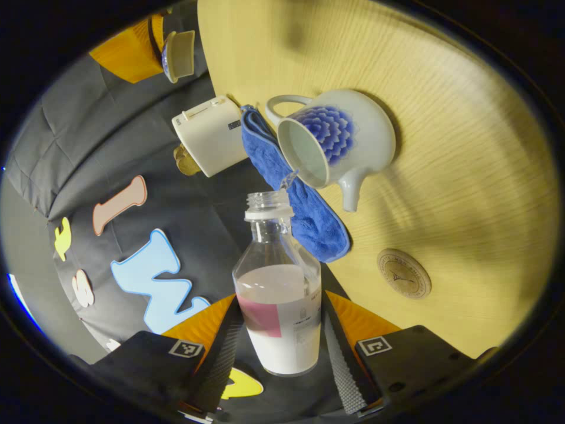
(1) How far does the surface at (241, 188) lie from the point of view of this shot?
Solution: 22.6 inches
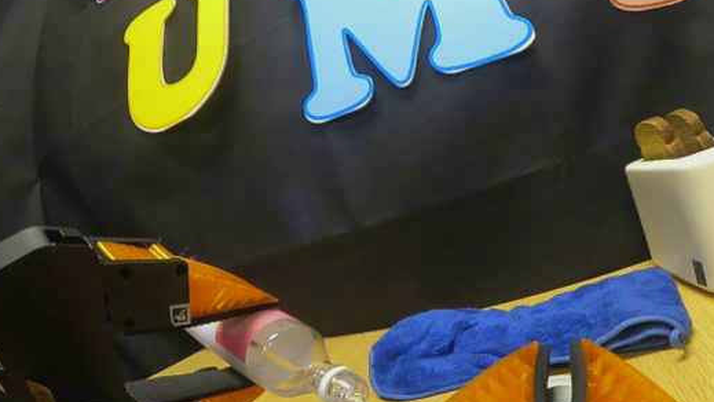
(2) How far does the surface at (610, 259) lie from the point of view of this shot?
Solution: 20.6 inches
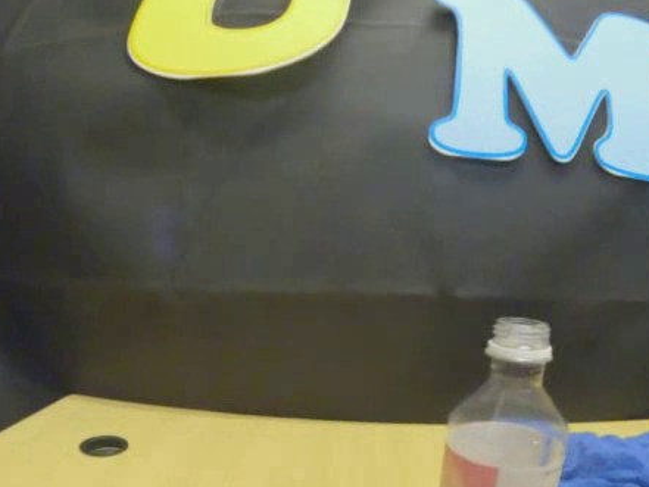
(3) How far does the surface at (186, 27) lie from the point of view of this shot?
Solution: 22.4 inches
